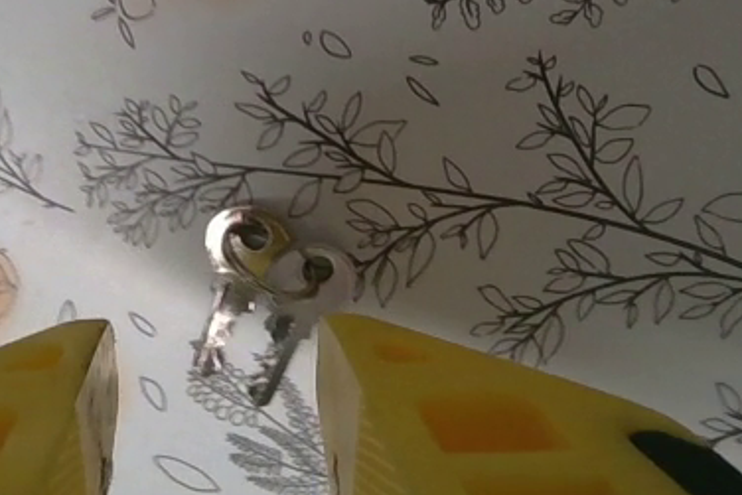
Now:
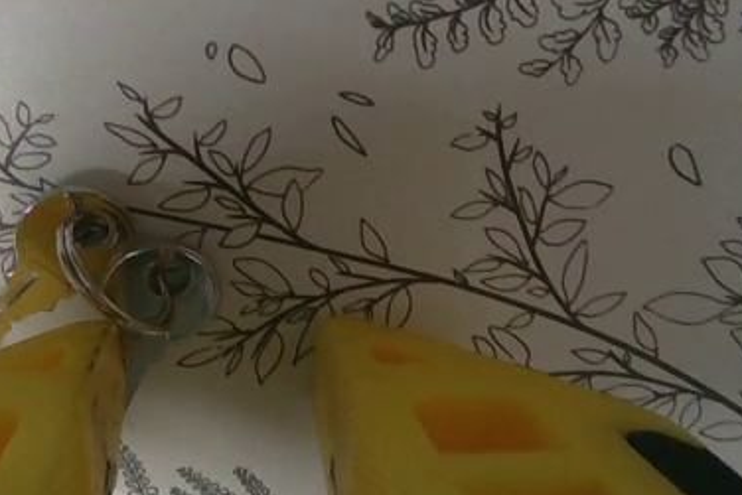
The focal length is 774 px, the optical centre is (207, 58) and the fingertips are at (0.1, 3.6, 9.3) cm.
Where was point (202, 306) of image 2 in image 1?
[326, 243]
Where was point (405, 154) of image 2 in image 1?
[470, 100]
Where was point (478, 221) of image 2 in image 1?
[540, 149]
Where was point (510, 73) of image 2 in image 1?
[543, 24]
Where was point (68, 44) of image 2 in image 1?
[201, 47]
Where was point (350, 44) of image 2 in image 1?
[411, 18]
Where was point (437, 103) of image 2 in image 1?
[488, 56]
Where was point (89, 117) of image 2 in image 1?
[223, 100]
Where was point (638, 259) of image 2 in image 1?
[687, 167]
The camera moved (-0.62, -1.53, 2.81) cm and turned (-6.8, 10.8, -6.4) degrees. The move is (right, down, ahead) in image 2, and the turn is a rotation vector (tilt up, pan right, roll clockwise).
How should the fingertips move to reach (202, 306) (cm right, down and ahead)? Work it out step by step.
Same point in image 1: (326, 243)
Lens distortion: small
Corrected for the turn = (326, 243) rotated by (6.8, -10.8, 6.4) degrees = (163, 151)
Disparity in y = 151 − 306 = -155 px
Pixels from centre = 151 − 58 = 93 px
Depth = (focal length × move down − pixels from centre × move ahead) / disparity = (774 × (-1.53) − 93 × 2.81) / (-155) = (-1184.22 − 261.33) / (-155) = -1445.55 / (-155) = 9.3 cm
Right of the camera = (x − centre x) × depth / focal length = (202 − 207) × 9.3 / 774 = -0.1 cm
Down from the camera = (y − centre y) × depth / focal length = (306 − 58) × 9.3 / 774 = 3.0 cm
From the fingertips = (right, down, depth) − fingertips = (-0.1, 3.0, 9.3) − (0.1, 3.6, 9.3) = (-0.2, -0.6, 0.0) cm
If I closed now, would that point be between the fingertips? yes
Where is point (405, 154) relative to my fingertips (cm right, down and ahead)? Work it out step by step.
Same point in image 1: (470, 100)
Lens distortion: small
Corrected for the turn = (470, 100) rotated by (6.8, -10.8, 6.4) degrees = (314, 28)
Disparity in y = 28 − 154 = -126 px
Pixels from centre = 28 − 58 = -30 px
Depth = (focal length × move down − pixels from centre × move ahead) / disparity = (774 × (-1.53) − (-30) × 2.81) / (-126) = (-1184.22 − (-84.3)) / (-126) = -1099.92 / (-126) = 8.7 cm
Right of the camera = (x − centre x) × depth / focal length = (405 − 207) × 8.7 / 774 = 2.2 cm
Down from the camera = (y − centre y) × depth / focal length = (154 − 58) × 8.7 / 774 = 1.1 cm
From the fingertips = (right, down, depth) − fingertips = (2.2, 1.1, 8.7) − (0.1, 3.6, 9.3) = (2.1, -2.5, -0.6) cm
If I closed now, would that point be between the fingertips? no
